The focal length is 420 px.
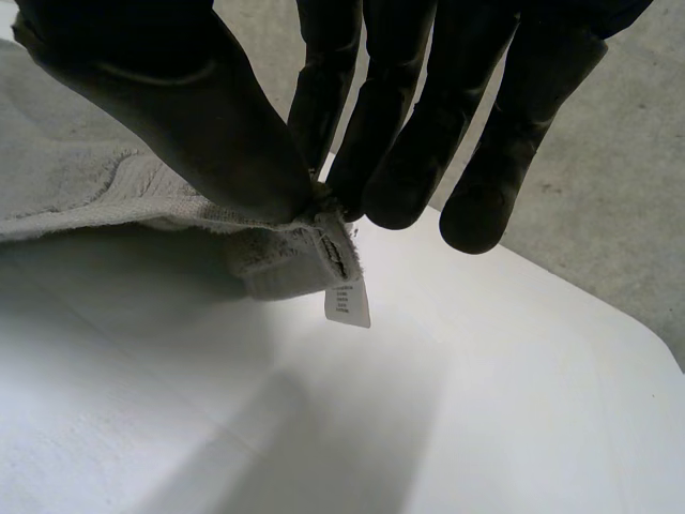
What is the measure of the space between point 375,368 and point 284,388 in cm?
7.1

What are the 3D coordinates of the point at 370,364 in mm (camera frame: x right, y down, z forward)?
(22, 75, 286)

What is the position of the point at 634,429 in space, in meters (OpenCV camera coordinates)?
(0.253, 0.151, 0.357)

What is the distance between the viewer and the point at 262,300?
0.29 metres

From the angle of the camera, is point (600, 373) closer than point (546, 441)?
No

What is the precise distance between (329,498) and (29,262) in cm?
21.2

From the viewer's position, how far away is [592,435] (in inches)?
12.75

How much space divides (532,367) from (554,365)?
0.127ft

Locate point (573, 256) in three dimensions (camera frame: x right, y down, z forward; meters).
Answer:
(0.345, 0.004, 0.617)

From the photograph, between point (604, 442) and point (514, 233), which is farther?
point (514, 233)

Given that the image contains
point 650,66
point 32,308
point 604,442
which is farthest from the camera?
point 650,66

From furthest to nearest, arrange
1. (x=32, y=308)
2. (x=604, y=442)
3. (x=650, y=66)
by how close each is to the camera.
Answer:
(x=650, y=66) > (x=604, y=442) > (x=32, y=308)

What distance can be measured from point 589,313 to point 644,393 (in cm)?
14.3

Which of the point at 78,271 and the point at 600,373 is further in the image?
the point at 600,373

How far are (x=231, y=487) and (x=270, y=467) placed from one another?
21 millimetres

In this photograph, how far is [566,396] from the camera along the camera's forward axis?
35.4cm

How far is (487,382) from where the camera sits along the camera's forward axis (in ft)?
1.05

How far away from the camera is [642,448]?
0.34 meters

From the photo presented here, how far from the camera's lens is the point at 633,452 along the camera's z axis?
0.33 metres

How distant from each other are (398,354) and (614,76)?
48.9 cm

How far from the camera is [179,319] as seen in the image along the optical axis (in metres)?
0.25

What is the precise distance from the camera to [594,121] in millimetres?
559

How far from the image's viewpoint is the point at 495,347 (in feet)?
1.21
